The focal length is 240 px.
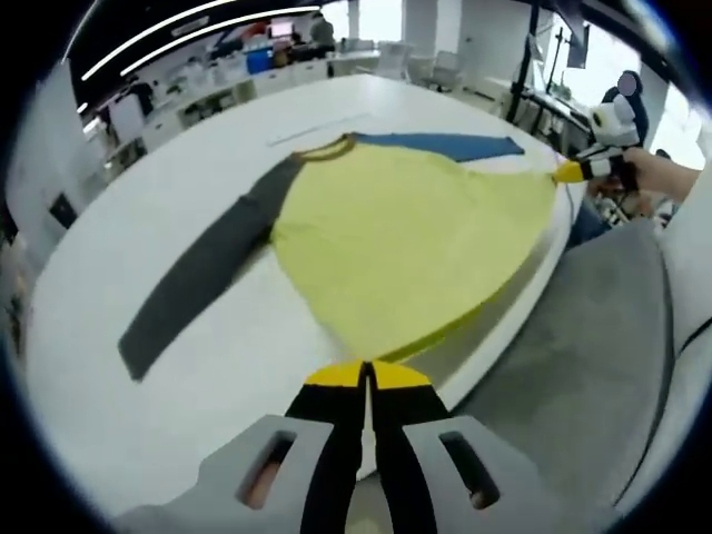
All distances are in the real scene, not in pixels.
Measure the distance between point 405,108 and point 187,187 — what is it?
0.631 m

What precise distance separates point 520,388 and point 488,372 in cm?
4.5

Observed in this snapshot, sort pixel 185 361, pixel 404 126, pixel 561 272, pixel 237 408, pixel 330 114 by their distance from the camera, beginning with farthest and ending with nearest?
pixel 330 114 > pixel 404 126 > pixel 561 272 > pixel 185 361 > pixel 237 408

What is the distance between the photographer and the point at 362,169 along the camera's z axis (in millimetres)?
379

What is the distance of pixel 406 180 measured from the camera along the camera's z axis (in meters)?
0.359

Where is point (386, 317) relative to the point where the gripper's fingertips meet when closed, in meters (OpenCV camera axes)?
(0.022, 0.003, 0.093)

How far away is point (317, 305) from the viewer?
236mm

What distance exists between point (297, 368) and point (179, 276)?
0.218 meters

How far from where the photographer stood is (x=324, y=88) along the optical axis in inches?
31.19

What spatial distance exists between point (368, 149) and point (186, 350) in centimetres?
44.3

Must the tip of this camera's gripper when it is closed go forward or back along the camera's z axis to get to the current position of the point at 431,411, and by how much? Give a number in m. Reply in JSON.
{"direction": "back", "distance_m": 0.060}

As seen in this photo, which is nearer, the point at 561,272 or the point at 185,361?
the point at 185,361

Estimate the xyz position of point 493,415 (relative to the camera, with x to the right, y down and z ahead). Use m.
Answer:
(0.124, 0.151, 0.168)

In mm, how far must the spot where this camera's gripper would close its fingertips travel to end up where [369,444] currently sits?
112

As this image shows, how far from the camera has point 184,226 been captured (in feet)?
1.035

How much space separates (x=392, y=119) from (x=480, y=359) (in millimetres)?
580

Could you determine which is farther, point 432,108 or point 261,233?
point 432,108

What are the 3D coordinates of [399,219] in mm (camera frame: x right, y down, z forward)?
(45, -54, 305)

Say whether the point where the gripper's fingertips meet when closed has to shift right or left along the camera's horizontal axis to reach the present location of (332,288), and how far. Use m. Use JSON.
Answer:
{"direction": "left", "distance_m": 0.033}

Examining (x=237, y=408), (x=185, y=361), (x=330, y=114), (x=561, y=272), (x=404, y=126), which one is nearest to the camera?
(x=237, y=408)

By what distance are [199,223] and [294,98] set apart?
687 millimetres

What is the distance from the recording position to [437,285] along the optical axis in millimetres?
235

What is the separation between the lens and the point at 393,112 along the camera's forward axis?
0.574 meters

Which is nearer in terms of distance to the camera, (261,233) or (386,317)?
(386,317)

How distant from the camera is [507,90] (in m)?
1.413

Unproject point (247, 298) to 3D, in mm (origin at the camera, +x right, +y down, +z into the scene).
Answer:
(-134, 43, 242)

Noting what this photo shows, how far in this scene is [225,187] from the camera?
372 millimetres
